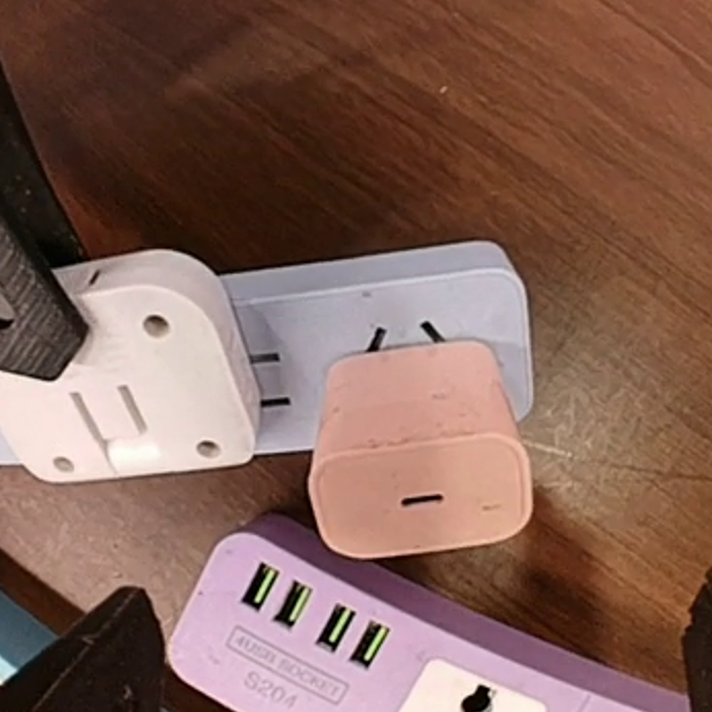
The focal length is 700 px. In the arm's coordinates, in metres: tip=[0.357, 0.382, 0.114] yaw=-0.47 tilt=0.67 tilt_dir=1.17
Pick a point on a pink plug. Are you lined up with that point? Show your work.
Pink plug: at (420, 461)
Spot straight below the gripper: (444, 539)
Gap right in the picture ≈ -0.002 m
Gap up in the picture ≈ 0.025 m
Picture right, in the arm's axes = (cos(yaw), sin(yaw)) = (cos(-0.47), sin(-0.47)) = (0.892, -0.453)
Picture up, in the arm's axes = (-sin(yaw), cos(yaw)) = (0.453, 0.892)
Move = gap right · picture right + gap up · picture up = -0.002 · (0.892, -0.453) + 0.025 · (0.453, 0.892) = (0.010, 0.023) m
Goal = tip + move = (0.357, 0.382) + (0.010, 0.023) = (0.367, 0.405) m
Distance to move = √(0.010² + 0.023²) = 0.025 m
Lined up (within 0.02 m)? 0.025 ≥ 0.02, so no
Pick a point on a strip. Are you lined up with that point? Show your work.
Strip: at (383, 324)
Spot straight below the gripper: (444, 539)
Gap right in the picture ≈ -0.012 m
Gap up in the picture ≈ 0.057 m
Picture right, in the arm's axes = (cos(yaw), sin(yaw)) = (cos(-0.47), sin(-0.47)) = (0.892, -0.453)
Picture up, in the arm's axes = (-sin(yaw), cos(yaw)) = (0.453, 0.892)
Move = gap right · picture right + gap up · picture up = -0.012 · (0.892, -0.453) + 0.057 · (0.453, 0.892) = (0.015, 0.056) m
Goal = tip + move = (0.357, 0.382) + (0.015, 0.056) = (0.372, 0.438) m
Distance to move = √(0.015² + 0.056²) = 0.058 m
Lined up (within 0.02 m)? 0.058 ≥ 0.02, so no
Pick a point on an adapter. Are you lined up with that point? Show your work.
Adapter: at (136, 369)
Spot straight below the gripper: (444, 539)
Gap right in the picture ≈ -0.065 m
Gap up in the picture ≈ 0.043 m
Picture right, in the arm's axes = (cos(yaw), sin(yaw)) = (cos(-0.47), sin(-0.47)) = (0.892, -0.453)
Picture up, in the arm's axes = (-sin(yaw), cos(yaw)) = (0.453, 0.892)
Move = gap right · picture right + gap up · picture up = -0.065 · (0.892, -0.453) + 0.043 · (0.453, 0.892) = (-0.039, 0.068) m
Goal = tip + move = (0.357, 0.382) + (-0.039, 0.068) = (0.318, 0.450) m
Distance to move = √((-0.039)² + 0.068²) = 0.078 m
Lined up (within 0.02 m)? 0.078 ≥ 0.02, so no
